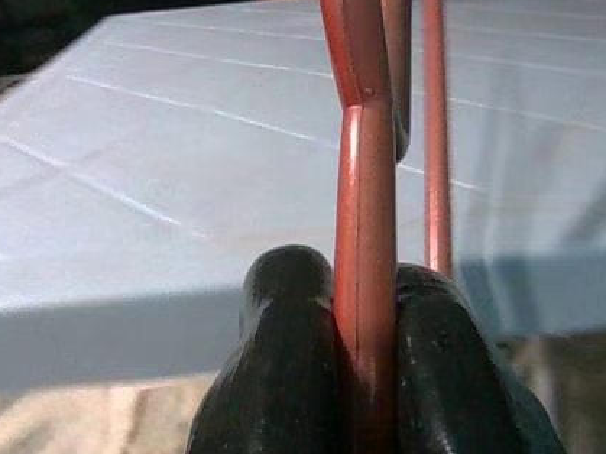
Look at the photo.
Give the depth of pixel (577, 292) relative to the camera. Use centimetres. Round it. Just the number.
23
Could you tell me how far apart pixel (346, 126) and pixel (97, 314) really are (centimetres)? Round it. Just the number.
16
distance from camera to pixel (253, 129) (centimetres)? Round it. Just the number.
36
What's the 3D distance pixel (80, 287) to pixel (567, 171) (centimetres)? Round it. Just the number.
23
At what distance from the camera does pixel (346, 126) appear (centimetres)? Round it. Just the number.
8
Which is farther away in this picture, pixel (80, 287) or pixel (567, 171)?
pixel (567, 171)
